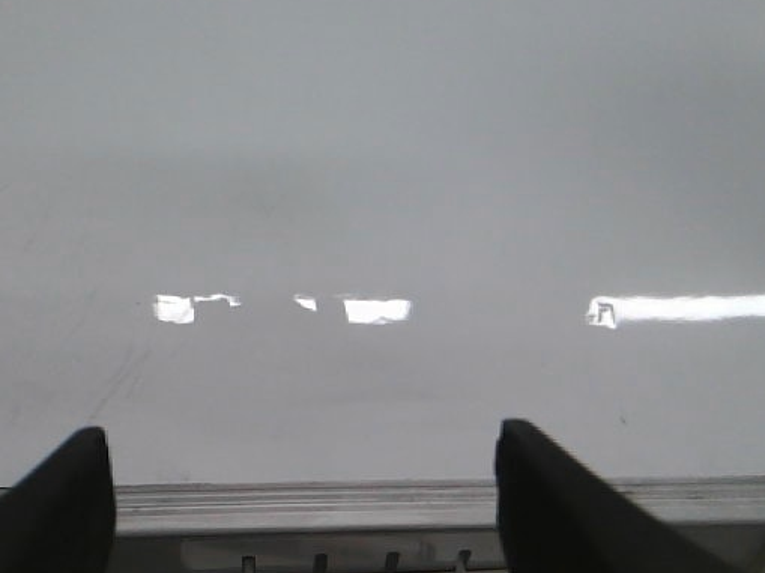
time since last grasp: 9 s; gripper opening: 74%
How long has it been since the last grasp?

9 seconds

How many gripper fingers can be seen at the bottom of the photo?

Two

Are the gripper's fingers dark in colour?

Yes, they are

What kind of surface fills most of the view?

A smooth, pale grey panel

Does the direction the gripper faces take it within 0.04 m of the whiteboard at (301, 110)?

Yes.

